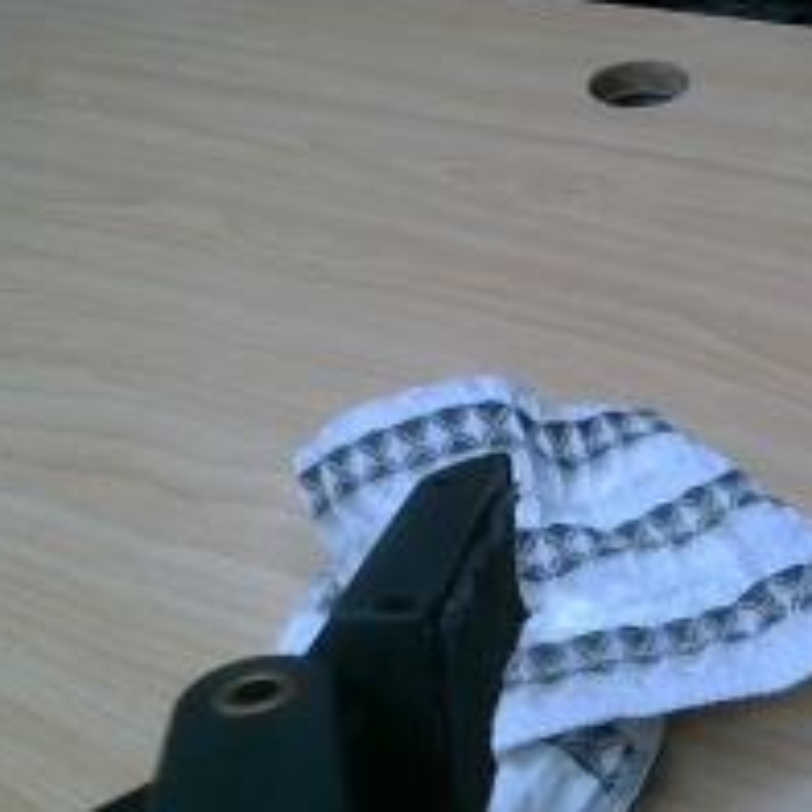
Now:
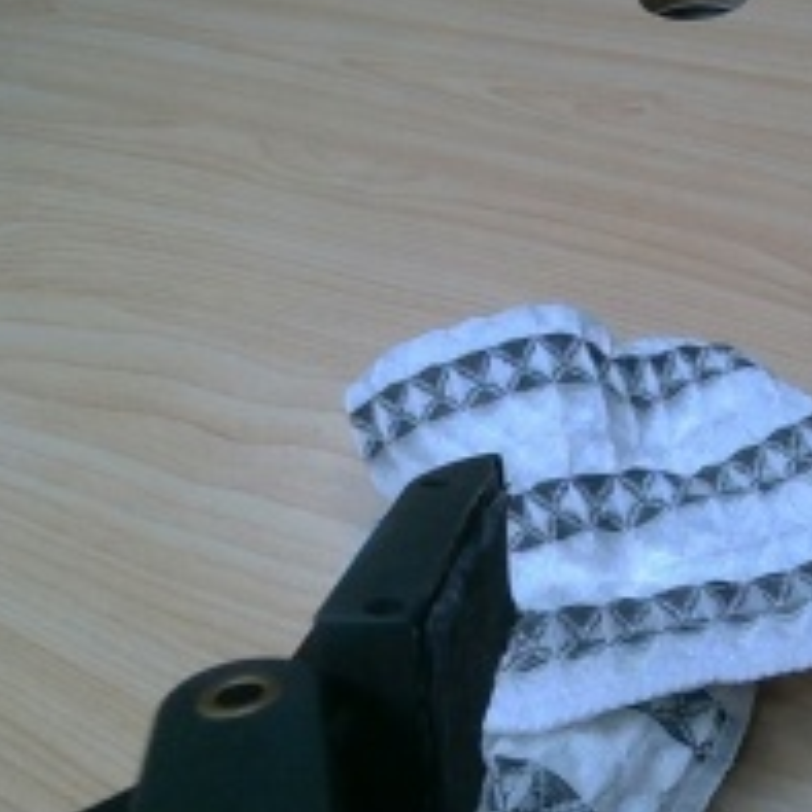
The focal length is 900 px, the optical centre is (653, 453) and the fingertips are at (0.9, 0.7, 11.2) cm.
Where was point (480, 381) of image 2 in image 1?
[418, 445]
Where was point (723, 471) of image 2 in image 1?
[640, 526]
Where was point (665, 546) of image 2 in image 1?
[584, 595]
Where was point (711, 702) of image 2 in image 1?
[619, 737]
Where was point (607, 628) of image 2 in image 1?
[525, 669]
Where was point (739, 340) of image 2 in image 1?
[663, 405]
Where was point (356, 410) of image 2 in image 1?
[305, 471]
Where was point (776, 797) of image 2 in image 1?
out of view
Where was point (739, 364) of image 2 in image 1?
[660, 428]
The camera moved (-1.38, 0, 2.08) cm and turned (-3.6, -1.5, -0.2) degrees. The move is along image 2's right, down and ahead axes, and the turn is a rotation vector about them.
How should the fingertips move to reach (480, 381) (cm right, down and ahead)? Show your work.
In image 1: (418, 445)
Lens distortion: small
With the camera's turn undone = (418, 445) rotated by (3.6, 1.5, 0.2) degrees = (443, 388)
Disparity in x = 443 - 480 = -37 px
Pixels from centre = 443 - 653 = -210 px
Depth = (focal length * move right - pixels from centre * move ahead) / disparity = (900 * (-1.38) - (-210) * 2.08) / (-37) = (-1242 - (-436.8)) / (-37) = -805.2 / (-37) = 21.8 cm
Right of the camera = (x - centre x) * depth / focal length = (480 - 653) * 21.8 / 900 = -4.2 cm
Down from the camera = (y - centre y) * depth / focal length = (381 - 453) * 21.8 / 900 = -1.7 cm
From the fingertips = (right, down, depth) - fingertips = (-4.2, -1.7, 21.8) - (0.9, 0.7, 11.2) = (-5.1, -2.4, 10.6) cm
Would closing now pinch that exact spot? no
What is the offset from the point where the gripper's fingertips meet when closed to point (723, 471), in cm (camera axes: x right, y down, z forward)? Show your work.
In image 1: (640, 526)
Lens distortion: small
With the camera's turn undone = (640, 526) rotated by (3.6, 1.5, 0.2) degrees = (663, 469)
Disparity in x = 663 - 723 = -60 px
Pixels from centre = 663 - 653 = 10 px
Depth = (focal length * move right - pixels from centre * move ahead) / disparity = (900 * (-1.38) - 10 * 2.08) / (-60) = (-1242 - 20.8) / (-60) = -1262.8 / (-60) = 21.0 cm
Right of the camera = (x - centre x) * depth / focal length = (723 - 653) * 21.0 / 900 = 1.6 cm
Down from the camera = (y - centre y) * depth / focal length = (471 - 453) * 21.0 / 900 = 0.4 cm
From the fingertips = (right, down, depth) - fingertips = (1.6, 0.4, 21.0) - (0.9, 0.7, 11.2) = (0.7, -0.3, 9.8) cm
Would closing now pinch that exact spot? no
